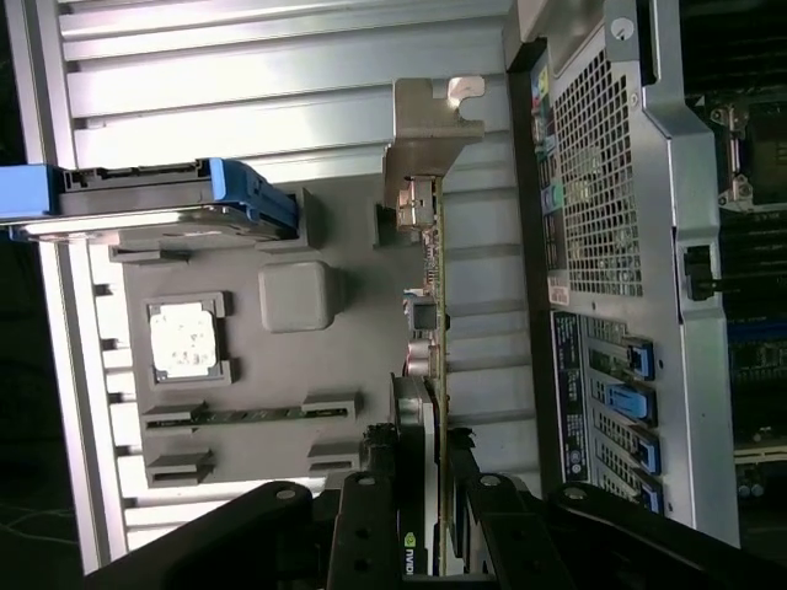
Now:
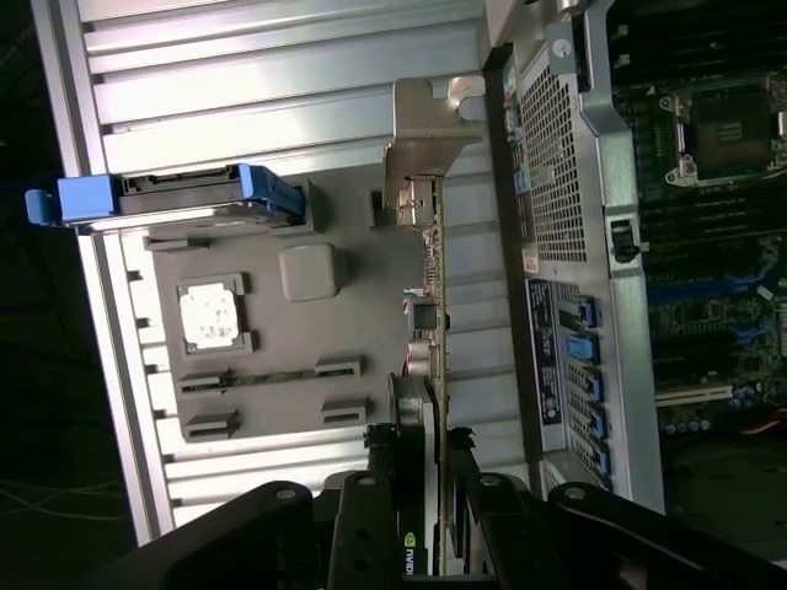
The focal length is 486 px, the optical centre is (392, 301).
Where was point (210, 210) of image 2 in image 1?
[175, 215]
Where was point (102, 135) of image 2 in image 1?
[74, 130]
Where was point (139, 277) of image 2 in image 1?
[108, 291]
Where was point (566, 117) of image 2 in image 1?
[618, 119]
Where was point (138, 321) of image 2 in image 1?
[103, 342]
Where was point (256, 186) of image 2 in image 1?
[230, 186]
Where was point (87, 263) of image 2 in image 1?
[48, 273]
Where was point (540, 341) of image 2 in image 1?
[565, 383]
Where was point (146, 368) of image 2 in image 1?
[110, 396]
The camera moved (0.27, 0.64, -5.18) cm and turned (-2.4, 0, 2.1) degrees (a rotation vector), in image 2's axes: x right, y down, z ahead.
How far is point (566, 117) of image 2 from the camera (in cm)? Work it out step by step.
Same point in image 1: (618, 119)
Lens distortion: small
Corrected for the turn = (618, 119) rotated by (2.4, 0, -2.1) degrees = (615, 87)
Disparity in x = 615 − 566 = 49 px
Pixels from centre = 615 − 392 = 223 px
Depth = (focal length × move right − pixels from centre × move ahead) / disparity = (486 × 0.27 − 223 × (-5.18)) / 49 = (131.22 − (-1155.14)) / 49 = 1286.36 / 49 = 26.3 cm
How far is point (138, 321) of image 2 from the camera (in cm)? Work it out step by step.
Same point in image 1: (103, 342)
Lens distortion: small
Corrected for the turn = (103, 342) rotated by (2.4, 0, -2.1) degrees = (105, 332)
Disparity in x = 105 − 138 = -33 px
Pixels from centre = 105 − 392 = -287 px
Depth = (focal length × move right − pixels from centre × move ahead) / disparity = (486 × 0.27 − (-287) × (-5.18)) / (-33) = (131.22 − 1486.66) / (-33) = -1355.44 / (-33) = 41.1 cm
